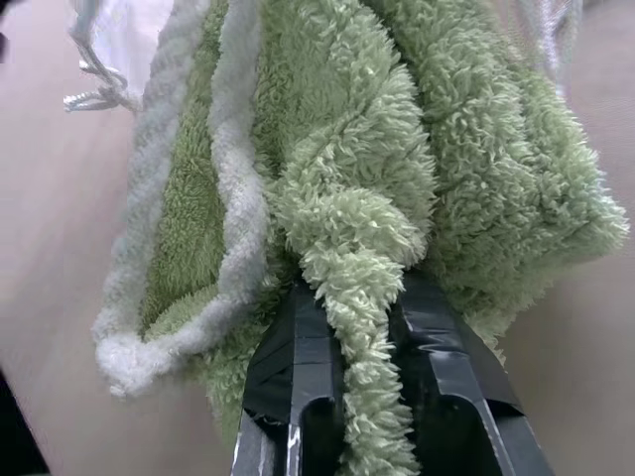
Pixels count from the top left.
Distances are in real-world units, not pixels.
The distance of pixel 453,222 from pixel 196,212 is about 2.3 inches.
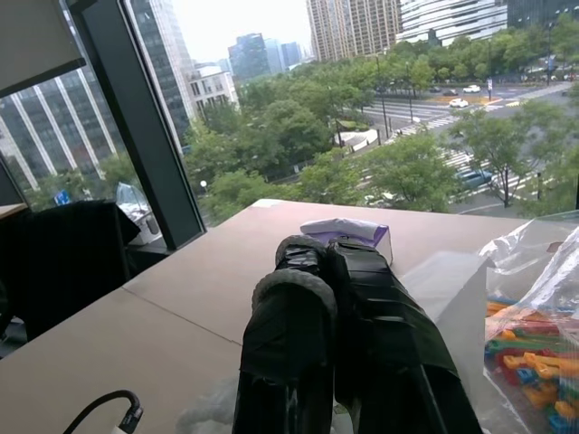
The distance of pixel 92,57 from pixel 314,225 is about 35.2 inches.
